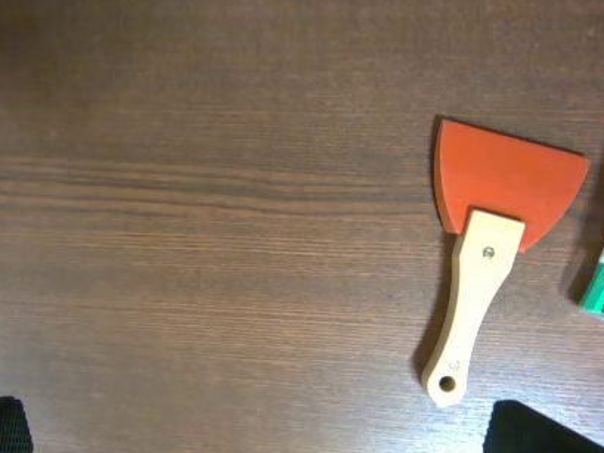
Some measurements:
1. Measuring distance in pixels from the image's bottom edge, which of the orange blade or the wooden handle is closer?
the wooden handle
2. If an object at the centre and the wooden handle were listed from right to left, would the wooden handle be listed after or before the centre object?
before
